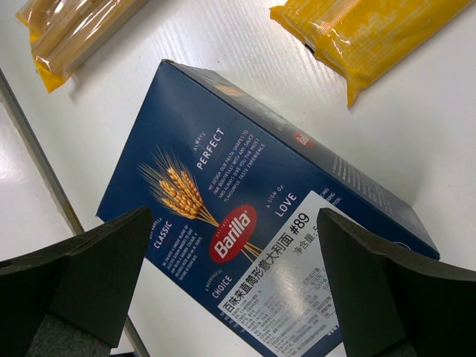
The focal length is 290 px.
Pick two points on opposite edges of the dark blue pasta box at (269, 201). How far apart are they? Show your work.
Physical size: about 14.3 cm
Edge pixels: (198, 302), (313, 140)
Size in the image = sqrt((313 - 198)^2 + (302 - 140)^2) = 199 px
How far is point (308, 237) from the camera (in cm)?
17.0
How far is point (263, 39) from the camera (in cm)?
22.4
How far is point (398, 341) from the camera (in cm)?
7.3
